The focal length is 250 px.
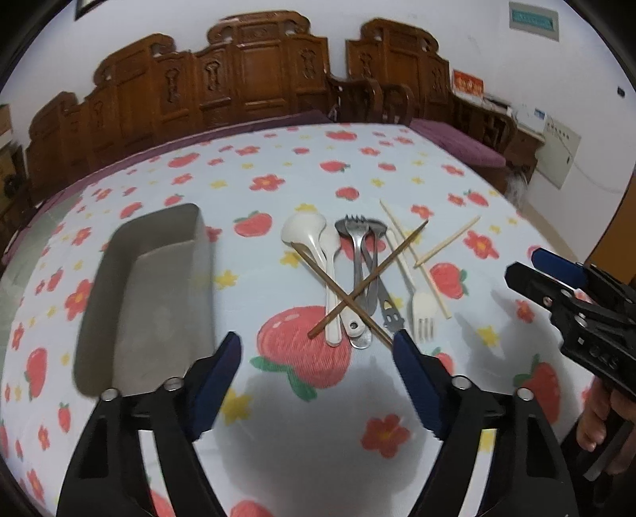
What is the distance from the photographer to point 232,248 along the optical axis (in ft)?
0.879

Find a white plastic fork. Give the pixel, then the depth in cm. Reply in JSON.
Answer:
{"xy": [423, 313], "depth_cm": 19.4}

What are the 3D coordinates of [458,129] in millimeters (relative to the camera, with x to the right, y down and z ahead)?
(862, -867, 1136)

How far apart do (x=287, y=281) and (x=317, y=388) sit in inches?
4.23

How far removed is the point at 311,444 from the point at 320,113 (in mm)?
1278

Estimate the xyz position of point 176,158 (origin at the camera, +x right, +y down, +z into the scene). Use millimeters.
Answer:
(-341, -270, 475)

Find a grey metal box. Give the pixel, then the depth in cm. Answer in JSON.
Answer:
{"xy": [151, 302], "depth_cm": 21.3}

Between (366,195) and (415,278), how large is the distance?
158mm

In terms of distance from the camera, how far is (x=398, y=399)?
6.37 inches

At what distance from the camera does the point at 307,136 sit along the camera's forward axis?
0.519m

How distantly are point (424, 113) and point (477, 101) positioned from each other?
1.617 ft

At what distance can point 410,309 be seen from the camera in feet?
0.710

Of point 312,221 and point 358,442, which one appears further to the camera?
point 312,221

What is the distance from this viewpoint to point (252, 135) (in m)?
0.544

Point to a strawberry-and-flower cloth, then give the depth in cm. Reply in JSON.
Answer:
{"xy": [357, 159], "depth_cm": 43.1}

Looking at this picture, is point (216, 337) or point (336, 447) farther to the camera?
point (216, 337)

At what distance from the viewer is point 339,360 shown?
18.5 centimetres

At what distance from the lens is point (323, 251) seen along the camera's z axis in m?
0.251

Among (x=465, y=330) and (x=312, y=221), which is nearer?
(x=465, y=330)

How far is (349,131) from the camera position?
55.5 cm
